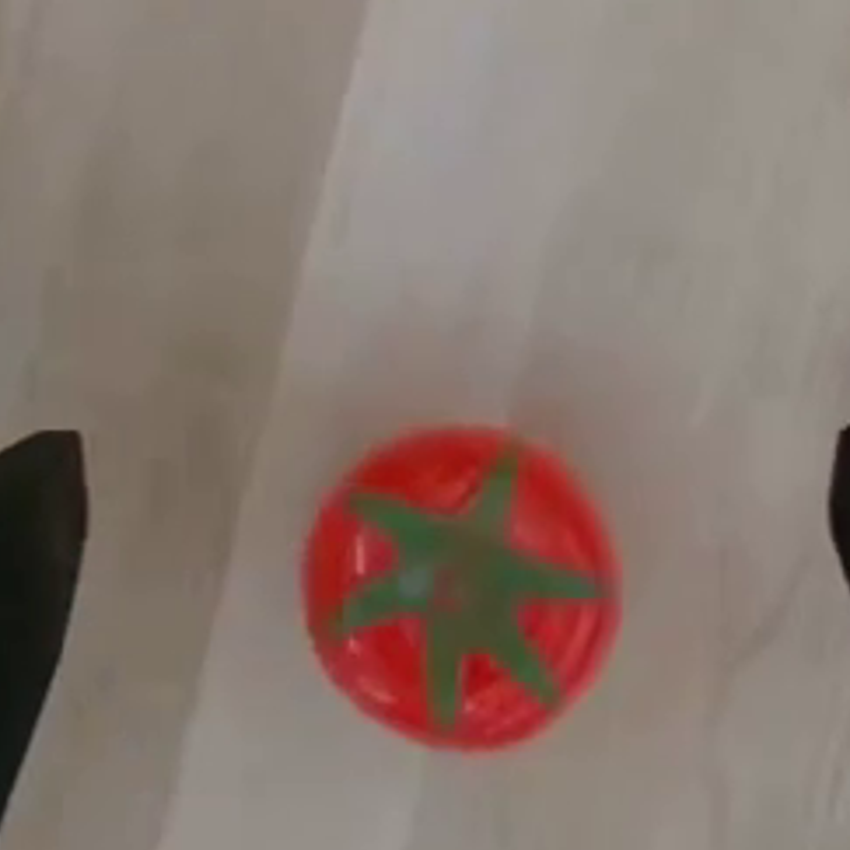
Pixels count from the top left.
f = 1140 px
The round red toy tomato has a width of 5 cm.
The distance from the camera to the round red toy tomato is 17 cm.
